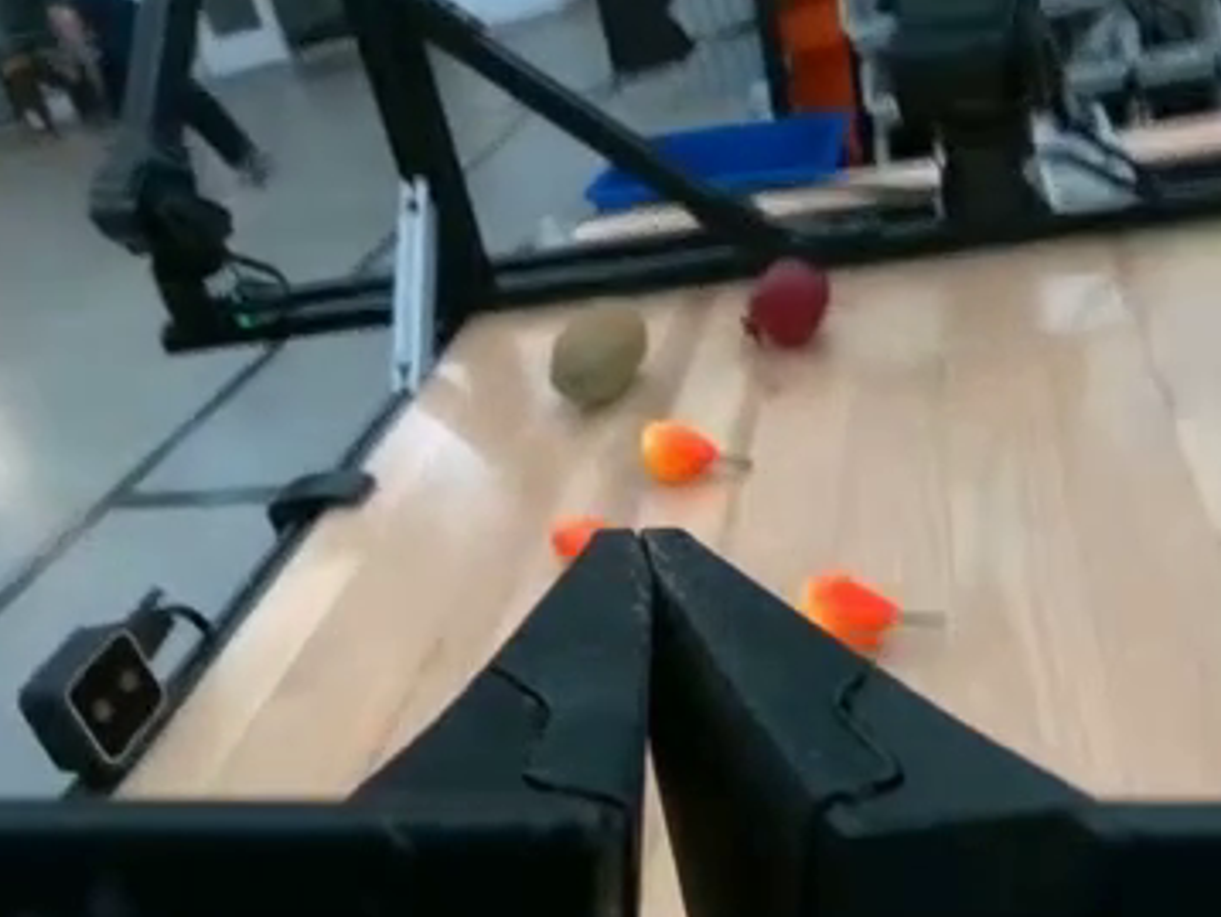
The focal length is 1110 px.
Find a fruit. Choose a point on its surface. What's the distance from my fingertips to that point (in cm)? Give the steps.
Where the fingertips would meet: at (634, 574), depth ~ 10.9 cm
Fruit: at (789, 294), depth ~ 62.3 cm
Ahead = object depth - fingertip depth = 62.3 - 10.9 = 51.4 cm
Right of the fingertips ~ 13.7 cm
Down from the fingertips ~ -7.0 cm
Straight-line distance = sqrt(ahead**2 + right**2 + down**2) = sqrt(51.4**2 + 13.7**2 + (-7.0)**2) = 53.7 cm
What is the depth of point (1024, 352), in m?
0.56
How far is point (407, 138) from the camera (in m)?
0.75
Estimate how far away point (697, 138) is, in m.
2.54
